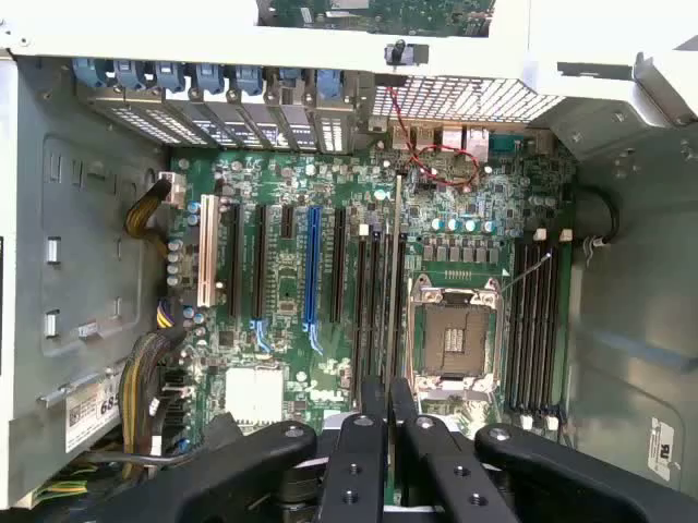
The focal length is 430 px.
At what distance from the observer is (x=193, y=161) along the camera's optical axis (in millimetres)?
332

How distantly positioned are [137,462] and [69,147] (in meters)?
0.186

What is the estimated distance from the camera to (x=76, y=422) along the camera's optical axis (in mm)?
245

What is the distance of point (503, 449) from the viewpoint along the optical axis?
3.78 inches

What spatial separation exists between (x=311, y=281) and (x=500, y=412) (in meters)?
0.183

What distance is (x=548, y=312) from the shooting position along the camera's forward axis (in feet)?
1.121

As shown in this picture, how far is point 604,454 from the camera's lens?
0.973 feet

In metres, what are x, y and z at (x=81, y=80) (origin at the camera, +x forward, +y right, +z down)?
(0.218, -0.137, -0.096)

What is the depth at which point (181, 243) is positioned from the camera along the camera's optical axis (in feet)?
1.091

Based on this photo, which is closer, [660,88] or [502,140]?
[660,88]

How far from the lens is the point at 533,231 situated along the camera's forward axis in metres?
0.337

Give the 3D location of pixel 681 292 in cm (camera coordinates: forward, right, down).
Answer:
(23.6, 18.5, 1.4)

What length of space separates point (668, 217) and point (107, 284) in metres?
0.339

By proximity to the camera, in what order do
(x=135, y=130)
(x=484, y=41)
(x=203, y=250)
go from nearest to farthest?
(x=484, y=41) < (x=135, y=130) < (x=203, y=250)

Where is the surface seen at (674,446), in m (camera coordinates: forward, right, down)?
(0.235, 0.180, 0.099)

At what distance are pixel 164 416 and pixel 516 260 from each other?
29.3 cm

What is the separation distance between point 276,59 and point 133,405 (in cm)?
21.5

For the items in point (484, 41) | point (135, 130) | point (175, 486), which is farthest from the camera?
point (135, 130)

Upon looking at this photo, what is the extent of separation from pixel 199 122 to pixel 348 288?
0.160m

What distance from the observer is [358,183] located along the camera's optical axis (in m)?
0.336

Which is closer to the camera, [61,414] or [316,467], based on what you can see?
[316,467]

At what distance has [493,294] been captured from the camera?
0.339m

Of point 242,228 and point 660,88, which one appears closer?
point 660,88
